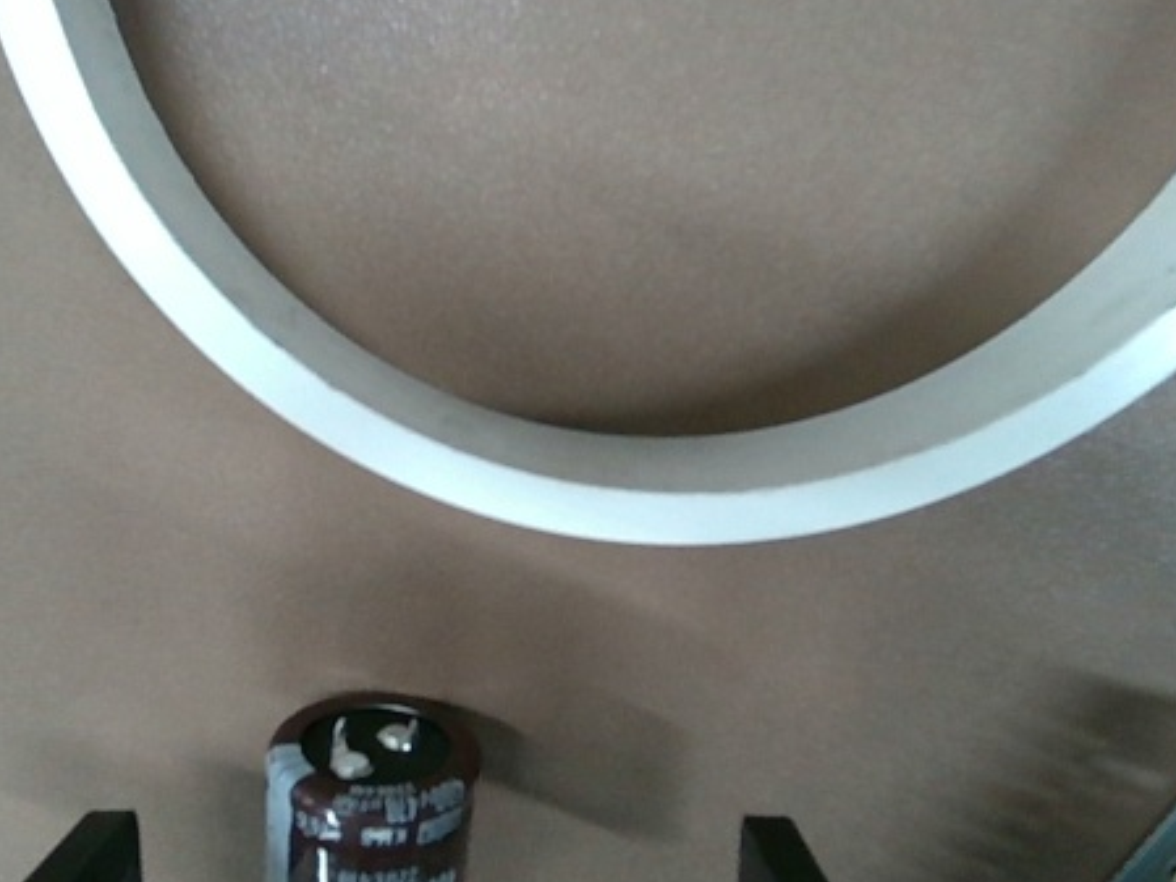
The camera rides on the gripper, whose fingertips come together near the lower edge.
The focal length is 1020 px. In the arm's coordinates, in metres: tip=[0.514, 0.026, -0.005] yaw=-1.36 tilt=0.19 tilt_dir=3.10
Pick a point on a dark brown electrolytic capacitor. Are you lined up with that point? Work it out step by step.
Dark brown electrolytic capacitor: at (367, 878)
Where the gripper would land: (439, 870)
Offset right in the picture ≈ -0.007 m
Offset up in the picture ≈ 0.017 m
Picture right, in the arm's axes = (cos(yaw), sin(yaw)) = (cos(-1.36), sin(-1.36)) = (0.209, -0.978)
Picture up, in the arm's axes = (-sin(yaw), cos(yaw)) = (0.978, 0.209)
Move = offset right × picture right + offset up × picture up = -0.007 × (0.209, -0.978) + 0.017 × (0.978, 0.209) = (0.015, 0.010) m
New position = tip + move = (0.514, 0.026) + (0.015, 0.010) = (0.529, 0.036) m
Length of the move = √(0.015² + 0.010²) = 0.018 m
Lined up (within 0.02 m)? 0.018 < 0.02, so yes
